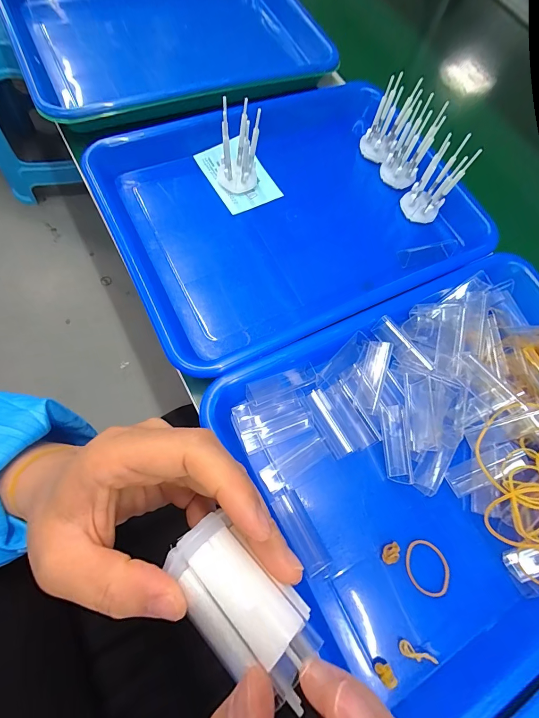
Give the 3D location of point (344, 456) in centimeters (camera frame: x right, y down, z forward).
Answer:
(5.7, 7.3, 25.1)

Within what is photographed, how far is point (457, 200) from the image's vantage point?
1.080ft

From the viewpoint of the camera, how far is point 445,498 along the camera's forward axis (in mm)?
250

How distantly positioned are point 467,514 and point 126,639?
26.8cm

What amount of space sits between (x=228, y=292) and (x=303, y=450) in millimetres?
148

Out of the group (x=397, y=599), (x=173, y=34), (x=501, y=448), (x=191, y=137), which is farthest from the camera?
(x=173, y=34)

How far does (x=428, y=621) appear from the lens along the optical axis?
22.0 cm

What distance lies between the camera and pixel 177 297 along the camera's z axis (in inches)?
11.16

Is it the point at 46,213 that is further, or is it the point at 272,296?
the point at 46,213

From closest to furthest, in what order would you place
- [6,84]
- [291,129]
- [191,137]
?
[191,137]
[291,129]
[6,84]

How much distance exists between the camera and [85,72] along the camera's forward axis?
0.542m

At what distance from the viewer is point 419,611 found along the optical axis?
8.73 inches

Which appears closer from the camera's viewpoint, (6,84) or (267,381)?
(267,381)

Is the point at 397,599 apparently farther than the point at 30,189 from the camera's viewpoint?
No

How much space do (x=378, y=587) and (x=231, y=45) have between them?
0.707m

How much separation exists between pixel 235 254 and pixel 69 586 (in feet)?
0.870

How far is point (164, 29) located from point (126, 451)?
65.6 centimetres

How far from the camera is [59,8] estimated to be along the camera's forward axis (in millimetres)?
421

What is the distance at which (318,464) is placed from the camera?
0.810 ft

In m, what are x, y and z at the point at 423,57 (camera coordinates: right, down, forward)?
(0.572, -1.118, 1.236)

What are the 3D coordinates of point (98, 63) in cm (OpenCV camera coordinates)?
(-26.6, -46.1, 52.0)

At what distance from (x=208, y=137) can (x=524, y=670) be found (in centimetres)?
47.8

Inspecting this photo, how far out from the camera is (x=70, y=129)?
335mm
